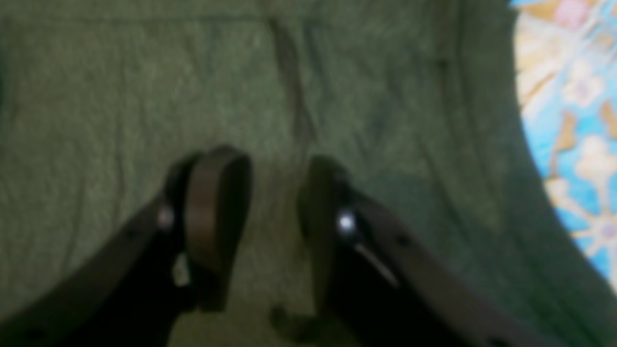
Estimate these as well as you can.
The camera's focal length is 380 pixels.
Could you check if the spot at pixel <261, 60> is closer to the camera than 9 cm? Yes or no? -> No
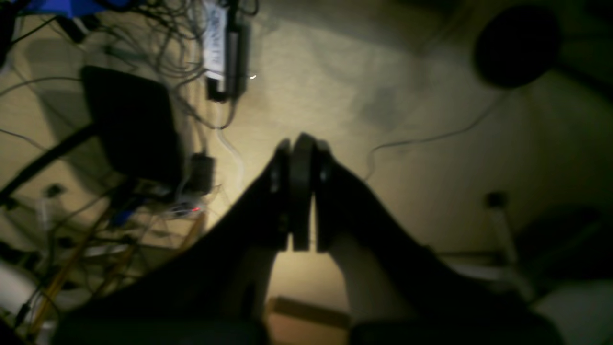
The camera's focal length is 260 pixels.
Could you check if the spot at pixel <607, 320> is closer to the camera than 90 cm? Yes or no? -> Yes
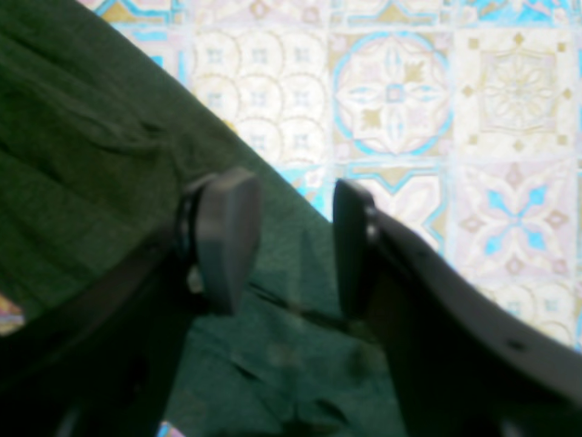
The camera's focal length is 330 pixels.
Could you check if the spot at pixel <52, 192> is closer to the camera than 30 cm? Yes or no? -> Yes
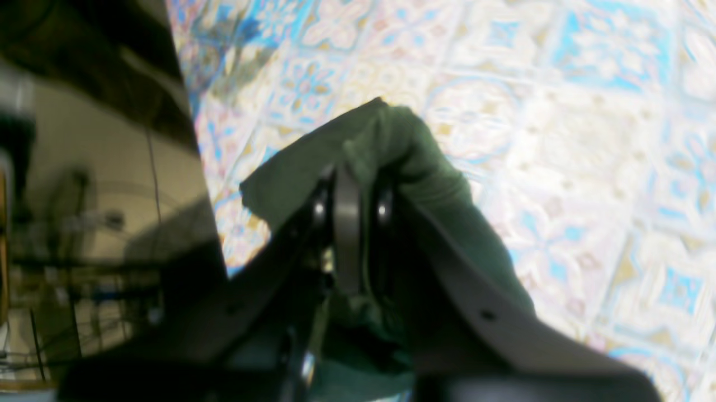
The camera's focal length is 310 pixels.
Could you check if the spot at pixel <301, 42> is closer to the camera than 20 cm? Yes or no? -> No
